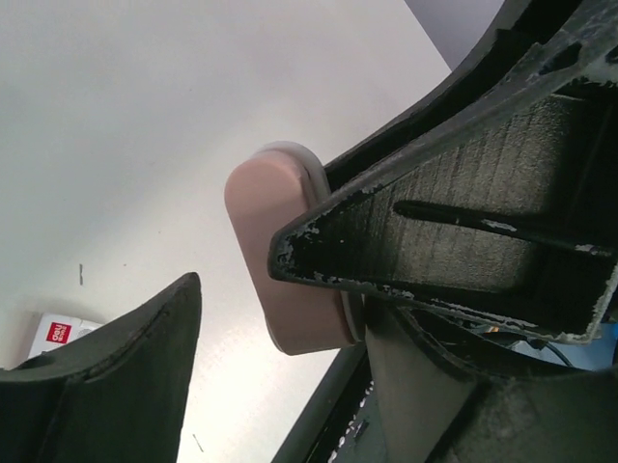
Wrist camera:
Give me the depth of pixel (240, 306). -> around 0.293 m
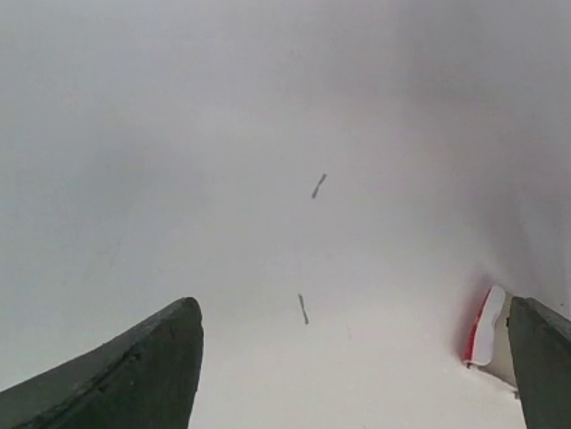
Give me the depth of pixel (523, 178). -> around 0.291 m
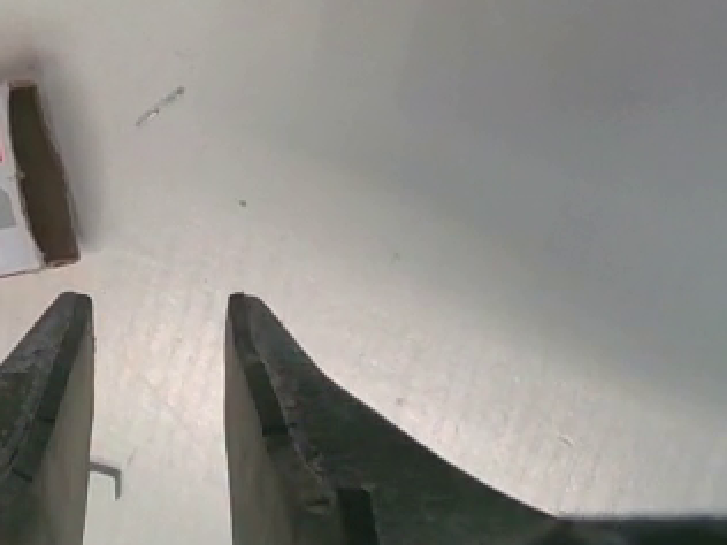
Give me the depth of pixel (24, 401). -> around 0.095 m
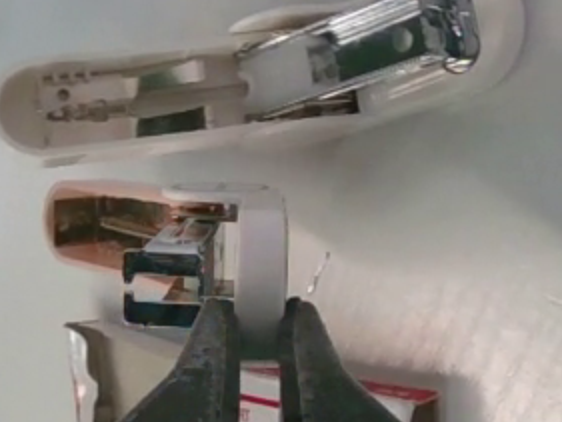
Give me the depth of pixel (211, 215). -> around 0.162 m
